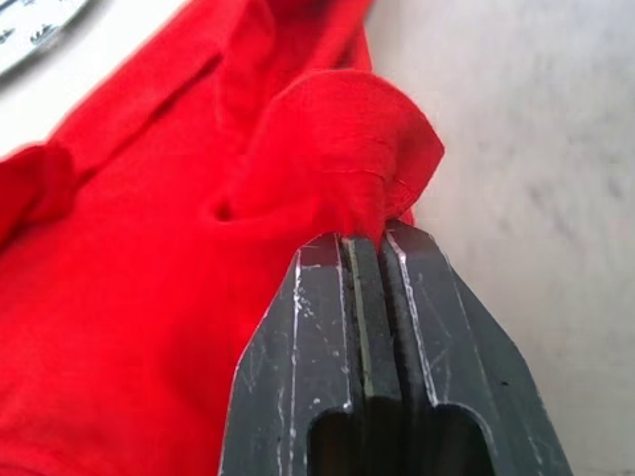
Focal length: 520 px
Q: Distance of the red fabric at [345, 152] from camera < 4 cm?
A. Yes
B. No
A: B.
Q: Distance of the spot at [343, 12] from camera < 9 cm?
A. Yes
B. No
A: B.
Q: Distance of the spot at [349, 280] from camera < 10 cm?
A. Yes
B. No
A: A.
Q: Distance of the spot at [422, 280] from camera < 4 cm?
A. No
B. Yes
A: A.
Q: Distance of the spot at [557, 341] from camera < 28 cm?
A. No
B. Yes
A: B.
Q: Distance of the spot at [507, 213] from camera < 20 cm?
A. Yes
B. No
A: A.
